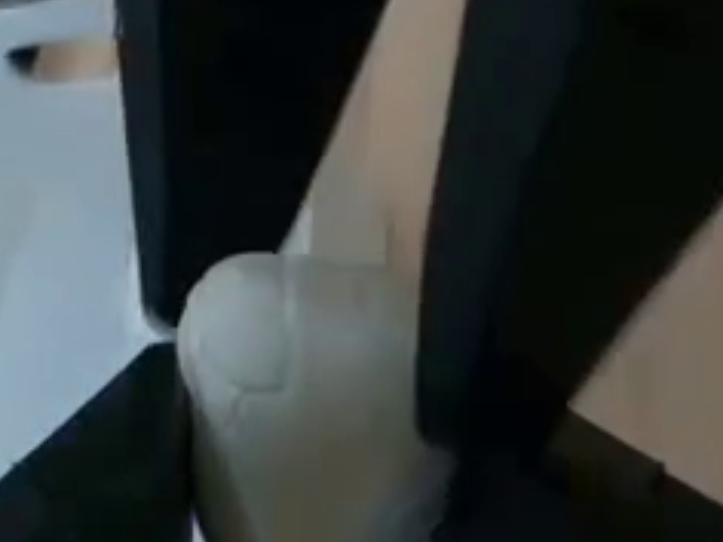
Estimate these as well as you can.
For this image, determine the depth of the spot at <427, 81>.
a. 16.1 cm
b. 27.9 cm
b
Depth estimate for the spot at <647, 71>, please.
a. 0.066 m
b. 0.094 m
a
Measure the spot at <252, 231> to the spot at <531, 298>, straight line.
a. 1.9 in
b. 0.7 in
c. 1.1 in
a
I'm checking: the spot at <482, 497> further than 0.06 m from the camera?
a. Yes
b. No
a
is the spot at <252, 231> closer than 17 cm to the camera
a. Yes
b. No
a
